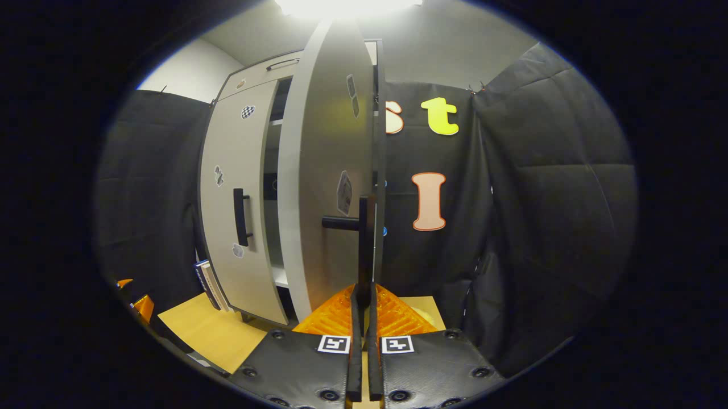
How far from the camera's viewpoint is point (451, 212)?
84.5 cm

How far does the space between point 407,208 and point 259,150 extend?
733 mm

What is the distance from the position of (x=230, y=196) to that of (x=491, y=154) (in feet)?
3.299

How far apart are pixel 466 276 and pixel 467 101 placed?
115.8cm

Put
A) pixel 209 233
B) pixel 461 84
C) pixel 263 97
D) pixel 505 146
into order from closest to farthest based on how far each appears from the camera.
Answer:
pixel 263 97 < pixel 209 233 < pixel 505 146 < pixel 461 84

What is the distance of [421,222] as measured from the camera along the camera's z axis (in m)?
0.859

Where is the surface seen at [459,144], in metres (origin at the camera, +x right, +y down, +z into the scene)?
(0.494, -0.385, 0.809)

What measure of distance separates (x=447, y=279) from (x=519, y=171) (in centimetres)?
72.8

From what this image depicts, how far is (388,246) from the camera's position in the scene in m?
0.882

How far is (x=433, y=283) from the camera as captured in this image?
2.915 ft

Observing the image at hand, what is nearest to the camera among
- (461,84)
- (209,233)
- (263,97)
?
(263,97)

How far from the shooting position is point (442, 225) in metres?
0.851

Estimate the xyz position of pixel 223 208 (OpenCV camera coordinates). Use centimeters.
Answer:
(-24.3, -0.2, 24.6)

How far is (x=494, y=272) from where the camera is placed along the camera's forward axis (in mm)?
695

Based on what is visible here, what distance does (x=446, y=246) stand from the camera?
86.2 centimetres

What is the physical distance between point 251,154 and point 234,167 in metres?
0.044

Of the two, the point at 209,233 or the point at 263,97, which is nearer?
the point at 263,97

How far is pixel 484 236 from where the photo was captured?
2.627 feet

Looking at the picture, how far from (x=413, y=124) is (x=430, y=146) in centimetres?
16.2

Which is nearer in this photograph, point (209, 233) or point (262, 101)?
point (262, 101)

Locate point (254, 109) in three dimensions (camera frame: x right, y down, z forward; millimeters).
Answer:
(-183, -187, 218)

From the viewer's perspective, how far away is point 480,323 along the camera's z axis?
62.4 centimetres

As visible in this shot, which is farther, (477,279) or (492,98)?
(477,279)
